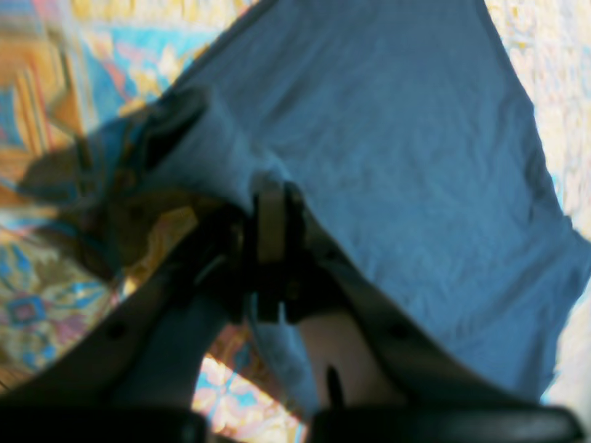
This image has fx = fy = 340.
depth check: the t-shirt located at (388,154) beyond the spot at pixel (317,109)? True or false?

true

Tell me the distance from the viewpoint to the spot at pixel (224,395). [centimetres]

21.1 cm.

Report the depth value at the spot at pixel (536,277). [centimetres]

Depth: 50.5 cm.

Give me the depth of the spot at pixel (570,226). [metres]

Its depth is about 0.581 m.

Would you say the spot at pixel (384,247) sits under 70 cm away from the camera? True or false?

true

